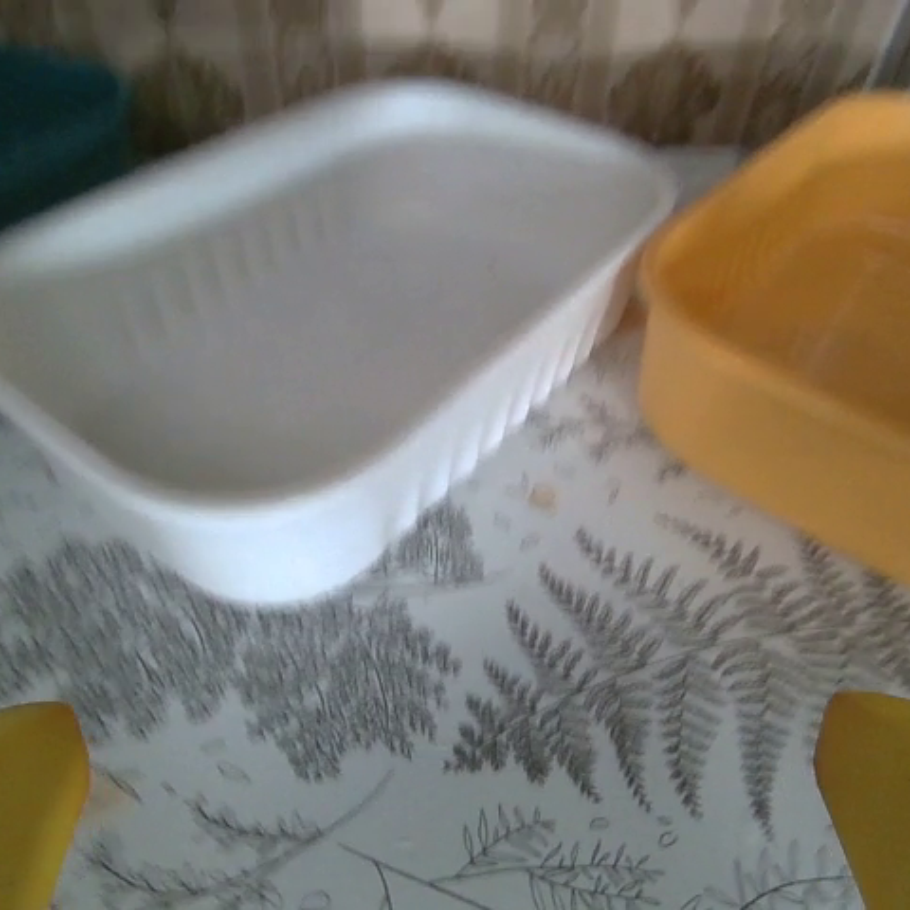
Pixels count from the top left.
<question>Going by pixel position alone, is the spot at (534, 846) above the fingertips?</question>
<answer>no</answer>
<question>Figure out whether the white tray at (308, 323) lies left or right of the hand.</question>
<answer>left</answer>
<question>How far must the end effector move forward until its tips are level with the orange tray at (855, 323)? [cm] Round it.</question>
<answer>25 cm</answer>
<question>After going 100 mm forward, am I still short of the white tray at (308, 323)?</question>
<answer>yes</answer>
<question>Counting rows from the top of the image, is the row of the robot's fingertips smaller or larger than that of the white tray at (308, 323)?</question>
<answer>larger</answer>
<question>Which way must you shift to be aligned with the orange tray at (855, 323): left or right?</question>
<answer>right</answer>
